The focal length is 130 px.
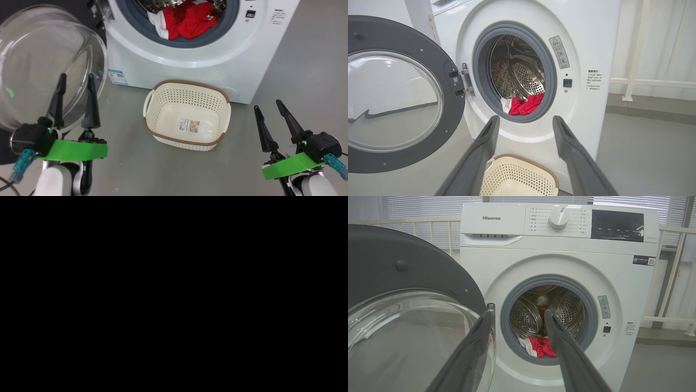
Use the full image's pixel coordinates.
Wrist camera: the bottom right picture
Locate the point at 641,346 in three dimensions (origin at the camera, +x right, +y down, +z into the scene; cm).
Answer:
(111.4, 42.4, 120.0)

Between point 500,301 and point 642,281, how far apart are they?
0.445 m

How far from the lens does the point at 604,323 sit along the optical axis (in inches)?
17.48

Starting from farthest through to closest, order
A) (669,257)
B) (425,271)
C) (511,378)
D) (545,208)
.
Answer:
(669,257) → (511,378) → (545,208) → (425,271)

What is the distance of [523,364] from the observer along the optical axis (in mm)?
511

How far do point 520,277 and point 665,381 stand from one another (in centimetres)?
116.5

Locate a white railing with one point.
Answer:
(671,278)

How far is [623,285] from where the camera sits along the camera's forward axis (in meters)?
0.392

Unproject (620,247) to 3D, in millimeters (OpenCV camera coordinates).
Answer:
(281, -153, 371)

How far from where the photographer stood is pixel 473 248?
41.2cm

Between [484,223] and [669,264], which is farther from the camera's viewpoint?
[669,264]

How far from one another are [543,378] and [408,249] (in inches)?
22.17

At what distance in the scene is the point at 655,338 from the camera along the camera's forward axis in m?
1.218

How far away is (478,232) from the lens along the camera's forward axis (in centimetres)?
40.2

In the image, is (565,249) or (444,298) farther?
(565,249)

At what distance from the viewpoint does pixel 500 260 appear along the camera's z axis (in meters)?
0.411

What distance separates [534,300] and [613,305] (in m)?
0.450

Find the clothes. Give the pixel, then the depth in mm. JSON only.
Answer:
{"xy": [538, 347], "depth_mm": 543}

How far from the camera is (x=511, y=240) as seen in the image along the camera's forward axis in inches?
15.69
